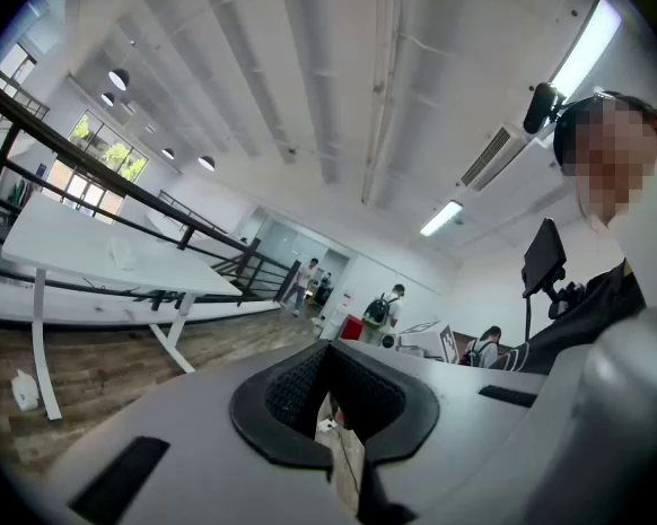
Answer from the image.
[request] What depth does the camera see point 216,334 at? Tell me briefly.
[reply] Around 189 cm.
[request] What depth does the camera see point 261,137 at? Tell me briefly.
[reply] Around 442 cm.
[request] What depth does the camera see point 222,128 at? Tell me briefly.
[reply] Around 412 cm.
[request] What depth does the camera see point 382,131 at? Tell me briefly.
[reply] Around 230 cm.
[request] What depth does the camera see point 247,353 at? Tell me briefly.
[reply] Around 191 cm.
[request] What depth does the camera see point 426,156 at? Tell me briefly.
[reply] Around 256 cm.
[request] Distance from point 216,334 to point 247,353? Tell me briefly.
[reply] Approximately 49 cm.
